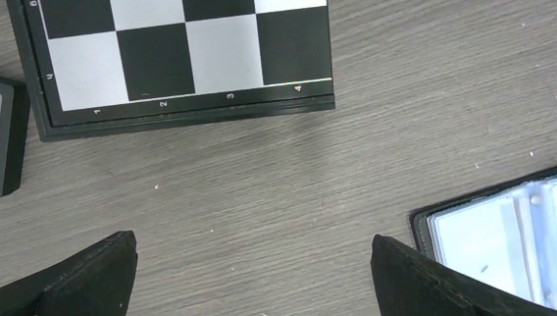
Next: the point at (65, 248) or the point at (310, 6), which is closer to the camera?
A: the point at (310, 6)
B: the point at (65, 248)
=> A
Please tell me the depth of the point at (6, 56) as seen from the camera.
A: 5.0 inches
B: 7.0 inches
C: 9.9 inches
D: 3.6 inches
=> C
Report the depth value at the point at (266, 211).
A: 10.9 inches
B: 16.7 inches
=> A
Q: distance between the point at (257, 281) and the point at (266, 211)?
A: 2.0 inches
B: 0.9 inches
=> A
